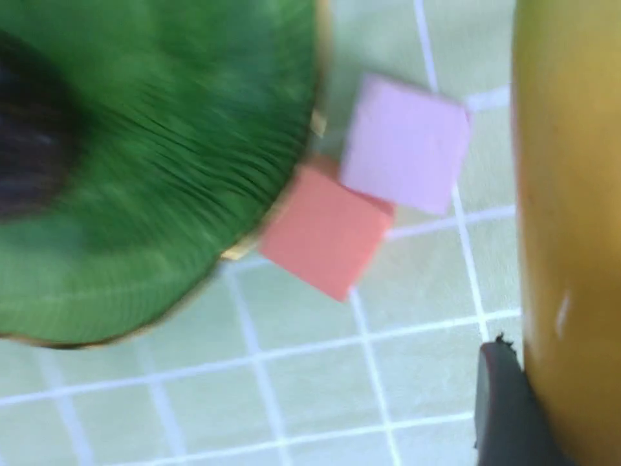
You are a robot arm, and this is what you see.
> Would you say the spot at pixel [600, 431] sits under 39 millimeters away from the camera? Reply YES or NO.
NO.
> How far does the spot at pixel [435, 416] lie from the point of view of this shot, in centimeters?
25 centimeters.
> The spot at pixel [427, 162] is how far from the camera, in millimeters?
188 millimeters.
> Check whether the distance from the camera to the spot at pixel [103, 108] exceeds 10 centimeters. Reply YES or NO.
YES.
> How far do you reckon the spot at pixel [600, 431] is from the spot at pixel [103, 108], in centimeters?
21 centimeters.
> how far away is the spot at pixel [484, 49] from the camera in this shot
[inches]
8 inches.
